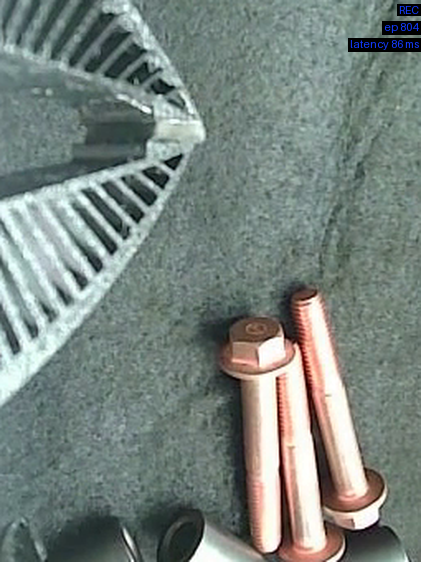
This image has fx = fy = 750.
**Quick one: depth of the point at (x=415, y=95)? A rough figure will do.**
Approx. 0.23 meters.

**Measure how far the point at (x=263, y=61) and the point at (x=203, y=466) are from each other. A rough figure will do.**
Approx. 0.14 meters.

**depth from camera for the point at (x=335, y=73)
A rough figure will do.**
Approx. 0.23 meters.

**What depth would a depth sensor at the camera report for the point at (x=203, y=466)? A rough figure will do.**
Approx. 0.26 meters.

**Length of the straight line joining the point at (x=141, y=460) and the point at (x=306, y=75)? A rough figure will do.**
Approx. 0.13 meters.

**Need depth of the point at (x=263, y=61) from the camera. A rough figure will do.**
Approx. 0.22 meters.

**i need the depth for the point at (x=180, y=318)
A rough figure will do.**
Approx. 0.24 meters.

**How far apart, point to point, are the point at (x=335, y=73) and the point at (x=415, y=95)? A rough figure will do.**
Approx. 0.03 meters.

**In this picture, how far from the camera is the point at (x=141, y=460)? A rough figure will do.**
Approx. 0.25 meters.

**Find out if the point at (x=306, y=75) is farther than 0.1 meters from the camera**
Yes.

